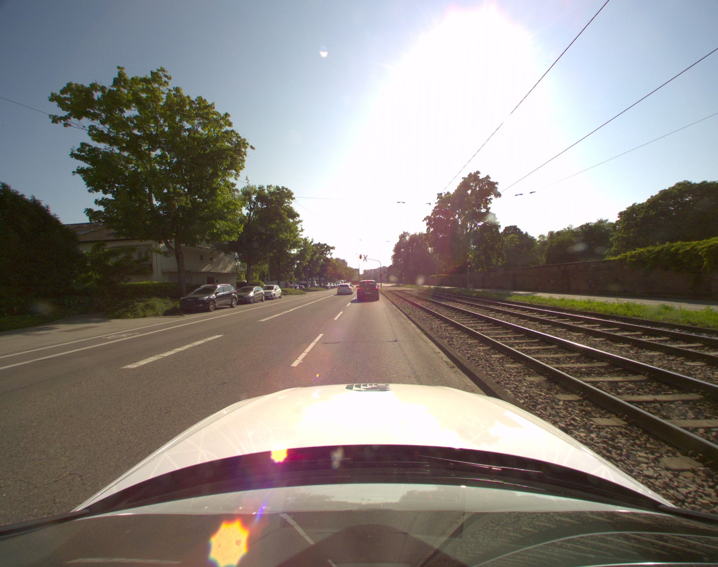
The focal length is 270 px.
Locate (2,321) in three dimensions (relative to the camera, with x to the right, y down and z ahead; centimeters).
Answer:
(-1501, 160, 1115)

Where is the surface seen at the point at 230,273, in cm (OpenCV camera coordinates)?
(-1797, -119, 3628)

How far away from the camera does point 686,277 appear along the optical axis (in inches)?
467

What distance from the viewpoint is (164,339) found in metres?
7.65

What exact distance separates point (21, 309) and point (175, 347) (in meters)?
13.1

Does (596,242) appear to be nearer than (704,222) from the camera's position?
No

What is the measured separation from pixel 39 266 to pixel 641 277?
30246 mm

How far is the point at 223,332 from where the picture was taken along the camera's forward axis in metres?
8.23

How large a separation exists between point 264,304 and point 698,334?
21.9 meters

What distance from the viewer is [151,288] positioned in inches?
804

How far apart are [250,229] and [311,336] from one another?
25407 millimetres

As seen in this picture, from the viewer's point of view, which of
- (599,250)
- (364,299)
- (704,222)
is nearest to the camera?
(364,299)

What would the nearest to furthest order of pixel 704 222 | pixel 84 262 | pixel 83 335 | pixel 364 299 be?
1. pixel 83 335
2. pixel 84 262
3. pixel 364 299
4. pixel 704 222

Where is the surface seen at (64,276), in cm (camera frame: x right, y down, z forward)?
(-1581, -27, 1418)

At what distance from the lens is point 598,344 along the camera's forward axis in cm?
600

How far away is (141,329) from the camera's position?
34.5 feet

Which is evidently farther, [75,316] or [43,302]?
[75,316]

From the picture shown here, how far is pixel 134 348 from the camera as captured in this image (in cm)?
642

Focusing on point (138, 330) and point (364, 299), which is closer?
point (138, 330)

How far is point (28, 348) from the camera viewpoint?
7909 millimetres

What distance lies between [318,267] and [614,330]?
55.7 meters

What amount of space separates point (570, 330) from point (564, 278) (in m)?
14.6

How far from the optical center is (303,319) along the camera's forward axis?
10.9 metres
